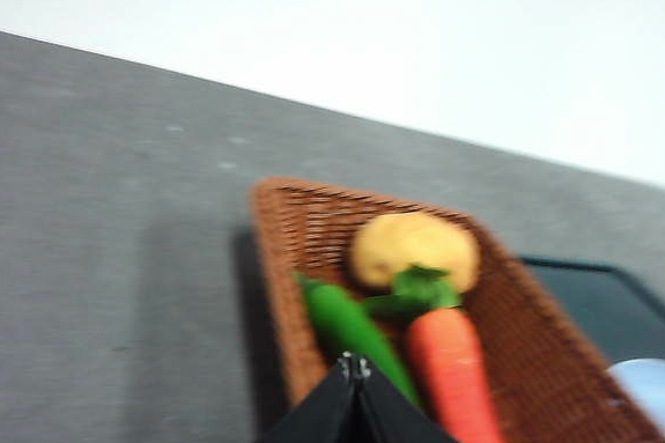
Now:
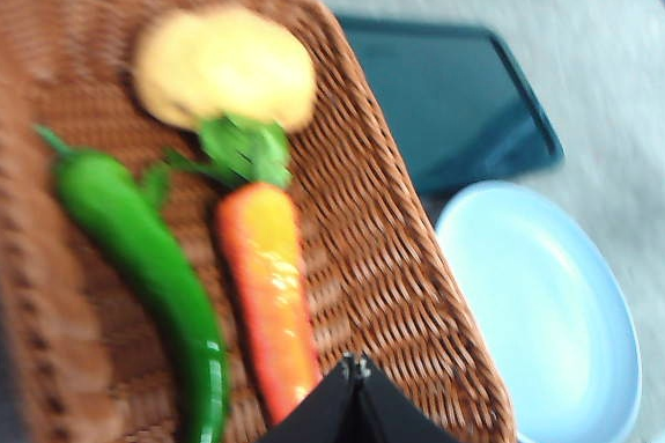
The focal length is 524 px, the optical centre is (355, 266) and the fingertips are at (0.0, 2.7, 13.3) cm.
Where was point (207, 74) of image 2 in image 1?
[401, 242]
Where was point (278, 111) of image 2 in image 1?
[451, 267]
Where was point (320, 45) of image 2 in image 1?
[480, 242]
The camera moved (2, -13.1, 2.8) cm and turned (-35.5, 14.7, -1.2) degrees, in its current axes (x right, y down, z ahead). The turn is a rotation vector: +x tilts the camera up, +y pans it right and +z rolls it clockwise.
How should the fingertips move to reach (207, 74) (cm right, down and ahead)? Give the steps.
Same point in image 1: (401, 242)
Lens distortion: small
With the camera's turn undone = (401, 242) rotated by (35.5, -14.7, 1.2) degrees = (259, -151)
Disparity in y = -151 − 74 = -225 px
Pixels from centre = -151 − 266 = -417 px
Depth = (focal length × move down − pixels from centre × move ahead) ÷ disparity = (524 × (-13.1) − (-417) × 2.8) ÷ (-225) = (-6864.4 − (-1167.6)) ÷ (-225) = -5696.8 ÷ (-225) = 25.3 cm
Right of the camera = (x − centre x) × depth ÷ focal length = (207 − 355) × 25.3 ÷ 524 = -7.1 cm
Down from the camera = (y − centre y) × depth ÷ focal length = (74 − 266) × 25.3 ÷ 524 = -9.3 cm
Offset = (right, down, depth) − fingertips = (-7.1, -9.3, 25.3) − (0.0, 2.7, 13.3) = (-7.1, -12.0, 12.0) cm
Is that point where the fingertips would close? no
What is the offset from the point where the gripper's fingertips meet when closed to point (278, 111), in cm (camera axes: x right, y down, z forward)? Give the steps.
Same point in image 1: (451, 267)
Lens distortion: small
With the camera's turn undone = (451, 267) rotated by (35.5, -14.7, 1.2) degrees = (321, -104)
Disparity in y = -104 − 111 = -215 px
Pixels from centre = -104 − 266 = -370 px
Depth = (focal length × move down − pixels from centre × move ahead) ÷ disparity = (524 × (-13.1) − (-370) × 2.8) ÷ (-215) = (-6864.4 − (-1036)) ÷ (-215) = -5828.4 ÷ (-215) = 27.1 cm
Right of the camera = (x − centre x) × depth ÷ focal length = (278 − 355) × 27.1 ÷ 524 = -4.0 cm
Down from the camera = (y − centre y) × depth ÷ focal length = (111 − 266) × 27.1 ÷ 524 = -8.0 cm
Offset = (right, down, depth) − fingertips = (-4.0, -8.0, 27.1) − (0.0, 2.7, 13.3) = (-4.0, -10.7, 13.8) cm
Is that point where the fingertips would close? no
